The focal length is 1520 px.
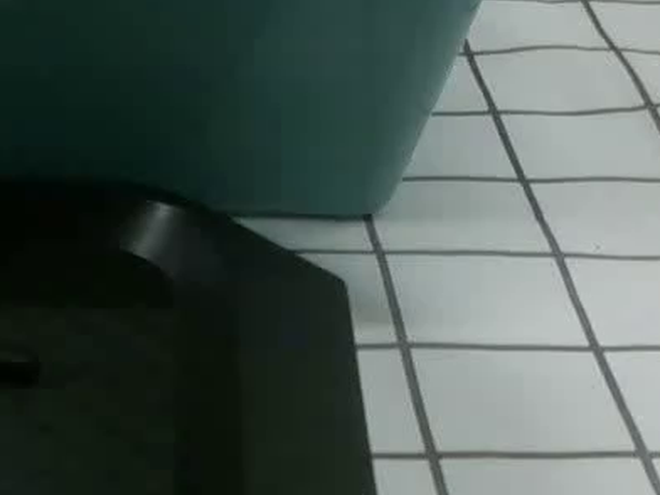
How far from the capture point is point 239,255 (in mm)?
377

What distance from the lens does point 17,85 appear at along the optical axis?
398mm

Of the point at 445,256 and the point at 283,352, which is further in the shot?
the point at 445,256

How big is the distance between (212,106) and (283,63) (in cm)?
2.4

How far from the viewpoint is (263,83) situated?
0.403 m

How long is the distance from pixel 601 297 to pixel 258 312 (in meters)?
0.123

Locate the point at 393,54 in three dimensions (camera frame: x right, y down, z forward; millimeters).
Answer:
(16, -49, 399)

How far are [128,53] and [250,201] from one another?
2.59 inches

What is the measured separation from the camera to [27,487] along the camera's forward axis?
33.2 cm

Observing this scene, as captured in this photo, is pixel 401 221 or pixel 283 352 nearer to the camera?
pixel 283 352

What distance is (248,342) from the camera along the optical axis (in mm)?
331

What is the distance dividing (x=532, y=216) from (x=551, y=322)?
0.053 metres

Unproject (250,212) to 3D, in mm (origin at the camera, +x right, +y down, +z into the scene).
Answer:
(-23, -10, 443)

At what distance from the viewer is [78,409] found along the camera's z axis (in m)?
0.357

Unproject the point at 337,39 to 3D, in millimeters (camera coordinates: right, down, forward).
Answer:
(2, -52, 393)

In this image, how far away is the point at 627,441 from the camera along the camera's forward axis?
1.233 feet

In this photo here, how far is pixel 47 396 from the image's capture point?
1.179ft

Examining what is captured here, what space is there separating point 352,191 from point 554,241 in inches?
2.39

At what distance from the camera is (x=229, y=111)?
411 mm

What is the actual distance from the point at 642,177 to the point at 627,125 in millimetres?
32
